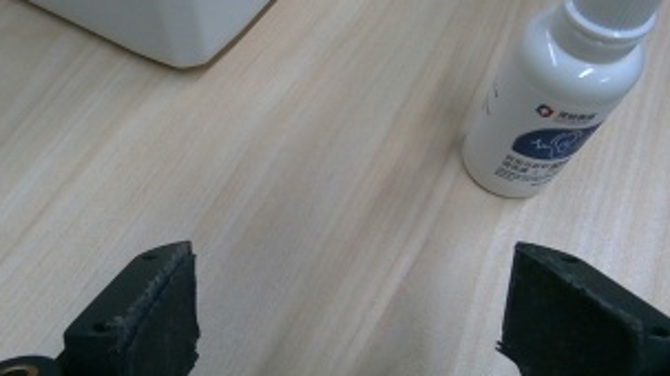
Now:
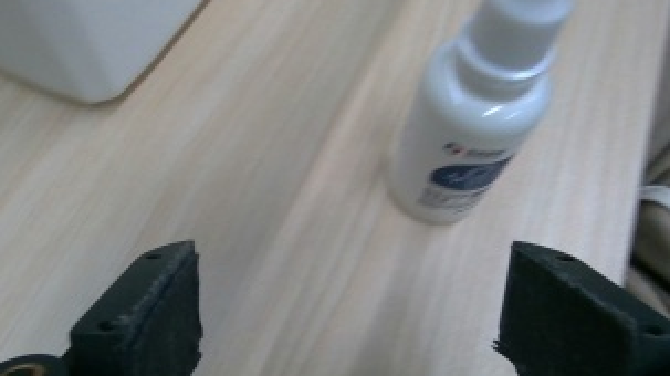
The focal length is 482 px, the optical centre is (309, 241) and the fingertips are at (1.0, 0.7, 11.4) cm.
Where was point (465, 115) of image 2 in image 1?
[562, 74]
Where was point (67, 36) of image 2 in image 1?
out of view
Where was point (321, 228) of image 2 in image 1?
[397, 197]
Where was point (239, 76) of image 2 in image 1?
[318, 53]
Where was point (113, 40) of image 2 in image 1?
[213, 5]
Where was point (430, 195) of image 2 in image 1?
[510, 164]
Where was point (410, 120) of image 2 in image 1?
[495, 89]
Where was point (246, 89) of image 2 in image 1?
[325, 65]
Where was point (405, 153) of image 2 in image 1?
[488, 122]
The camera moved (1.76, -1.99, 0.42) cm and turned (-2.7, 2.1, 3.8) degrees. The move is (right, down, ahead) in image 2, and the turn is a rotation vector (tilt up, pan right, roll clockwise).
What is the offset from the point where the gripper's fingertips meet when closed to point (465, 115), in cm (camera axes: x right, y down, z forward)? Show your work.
Same point in image 1: (562, 74)
Lens distortion: small
Corrected for the turn = (562, 74) rotated by (2.7, -2.1, -3.8) degrees = (532, 35)
Parallax in y = 35 - 115 = -80 px
Pixels from centre = 35 - 241 = -206 px
Depth = (focal length · move down - pixels from centre · move ahead) / parallax = (482 · (-1.99) - (-206) · 0.42) / (-80) = (-959.18 - (-86.52)) / (-80) = -872.66 / (-80) = 10.9 cm
Right of the camera = (x - centre x) · depth / focal length = (465 - 309) · 10.9 / 482 = 3.5 cm
Down from the camera = (y - centre y) · depth / focal length = (115 - 241) · 10.9 / 482 = -2.8 cm
Offset = (right, down, depth) - fingertips = (3.5, -2.8, 10.9) - (1.0, 0.7, 11.4) = (2.5, -3.5, -0.5) cm
Would closing now pinch that exact spot? no
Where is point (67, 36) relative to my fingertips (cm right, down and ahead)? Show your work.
Same point in image 1: out of view, so can't triangulate
Depth ≈ 12.6 cm
Right of the camera = (x - centre x) · depth / focal length = (67 - 309) · 12.6 / 482 = -6.3 cm
Down from the camera = (y - centre y) · depth / focal length = (36 - 241) · 12.6 / 482 = -5.4 cm
Offset = (right, down, depth) - fingertips = (-6.3, -5.4, 12.6) - (1.0, 0.7, 11.4) = (-7.3, -6.1, 1.2) cm
Would closing now pinch that exact spot? no
